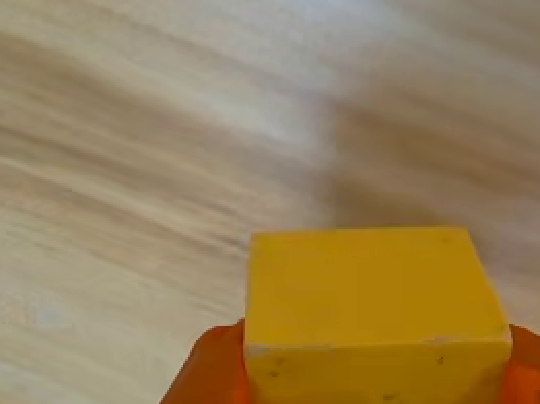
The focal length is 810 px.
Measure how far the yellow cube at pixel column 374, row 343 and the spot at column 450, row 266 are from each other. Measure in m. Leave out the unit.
0.024
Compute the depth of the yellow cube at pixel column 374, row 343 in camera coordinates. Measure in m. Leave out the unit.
0.120
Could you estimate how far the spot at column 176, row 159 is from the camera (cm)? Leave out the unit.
19.3
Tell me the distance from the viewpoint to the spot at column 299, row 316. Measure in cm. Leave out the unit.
12.7
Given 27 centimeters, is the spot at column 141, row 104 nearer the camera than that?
yes
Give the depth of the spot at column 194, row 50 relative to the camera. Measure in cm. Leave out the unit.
18.1
